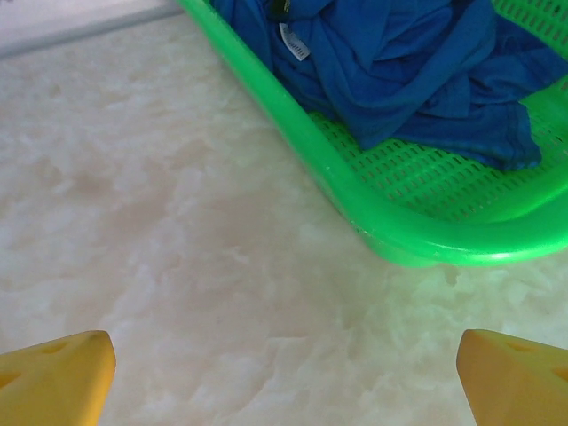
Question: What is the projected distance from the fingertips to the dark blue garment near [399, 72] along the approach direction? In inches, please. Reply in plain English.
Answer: For the fingertips to be even with the dark blue garment near [399, 72], the arm must advance 8.0 inches.

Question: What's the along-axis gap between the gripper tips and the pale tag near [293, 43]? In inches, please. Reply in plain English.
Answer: The pale tag near [293, 43] lies ahead of the gripper tips, along the gripper axis, by 8.5 inches.

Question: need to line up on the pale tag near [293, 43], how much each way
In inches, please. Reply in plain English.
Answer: The gripper is lined up with the pale tag near [293, 43] once it moves 0.3 inches right and 3.0 inches up.

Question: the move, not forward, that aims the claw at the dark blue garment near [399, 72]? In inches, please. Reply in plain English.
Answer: Aligning the claw with the dark blue garment near [399, 72] in the gripper's frame takes 3.3 inches right and 2.3 inches up.

